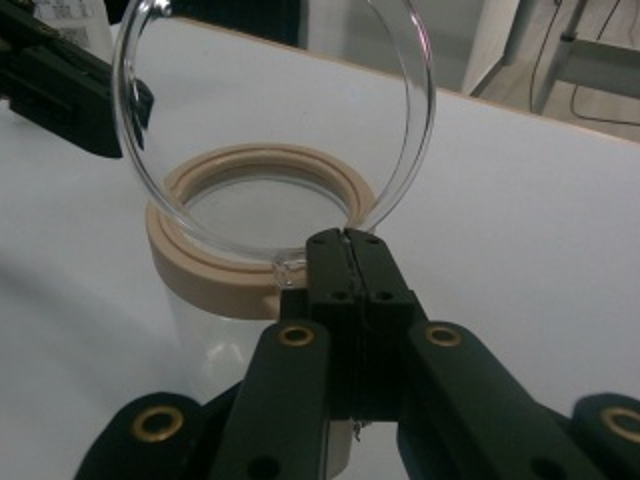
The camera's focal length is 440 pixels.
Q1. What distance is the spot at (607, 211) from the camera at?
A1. 317 millimetres.

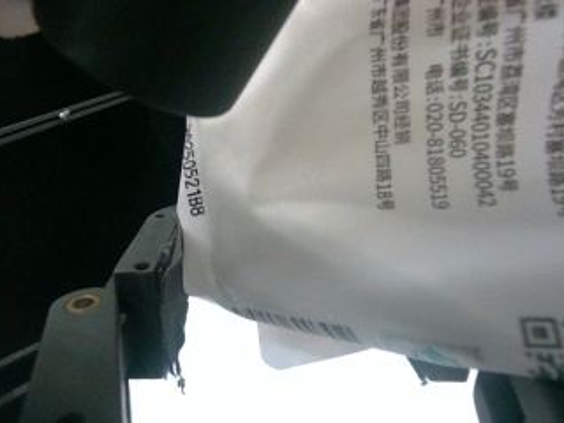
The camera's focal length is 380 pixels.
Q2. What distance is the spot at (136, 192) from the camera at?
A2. 1026 millimetres.

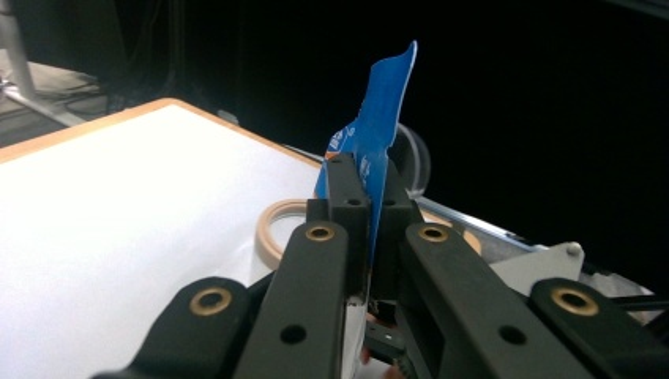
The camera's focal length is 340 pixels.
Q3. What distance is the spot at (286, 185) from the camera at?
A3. 475 millimetres.

